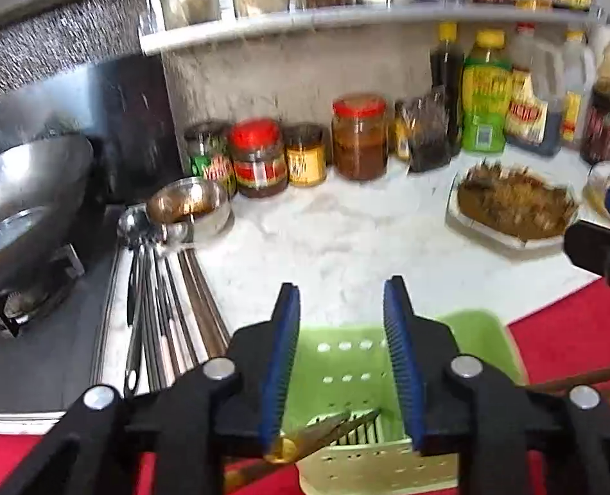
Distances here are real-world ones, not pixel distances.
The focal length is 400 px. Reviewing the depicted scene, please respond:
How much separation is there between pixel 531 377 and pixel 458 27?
572 millimetres

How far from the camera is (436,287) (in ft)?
1.47

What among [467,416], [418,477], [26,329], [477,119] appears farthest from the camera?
[477,119]

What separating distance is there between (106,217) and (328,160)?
402 mm

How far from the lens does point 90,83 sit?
0.52 meters

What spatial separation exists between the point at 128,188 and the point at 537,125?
0.77 meters

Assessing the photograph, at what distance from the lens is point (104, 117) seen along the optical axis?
1.834ft

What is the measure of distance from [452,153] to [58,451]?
0.74 metres

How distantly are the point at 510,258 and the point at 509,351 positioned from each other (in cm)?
29.3

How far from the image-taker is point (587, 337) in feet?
1.12

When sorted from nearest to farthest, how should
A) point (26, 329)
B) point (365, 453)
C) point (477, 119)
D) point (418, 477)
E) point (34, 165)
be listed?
point (365, 453)
point (418, 477)
point (26, 329)
point (34, 165)
point (477, 119)

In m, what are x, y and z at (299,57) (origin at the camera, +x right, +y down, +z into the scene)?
(-0.013, -0.303, 0.583)

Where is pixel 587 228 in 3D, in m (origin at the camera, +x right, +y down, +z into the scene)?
(0.100, -0.004, 0.115)

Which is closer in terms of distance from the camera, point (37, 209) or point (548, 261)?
point (548, 261)

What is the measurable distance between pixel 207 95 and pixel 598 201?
0.65m

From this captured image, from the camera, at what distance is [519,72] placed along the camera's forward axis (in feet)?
1.99

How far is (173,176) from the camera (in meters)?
0.65

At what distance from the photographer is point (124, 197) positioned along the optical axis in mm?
648

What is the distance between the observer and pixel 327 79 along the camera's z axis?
2.018 feet

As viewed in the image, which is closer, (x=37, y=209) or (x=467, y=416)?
(x=467, y=416)

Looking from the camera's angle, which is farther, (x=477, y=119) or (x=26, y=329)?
(x=477, y=119)

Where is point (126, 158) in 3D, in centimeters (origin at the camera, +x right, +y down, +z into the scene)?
(-30.5, -14.1, 61.0)

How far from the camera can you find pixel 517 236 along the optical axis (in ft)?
1.51
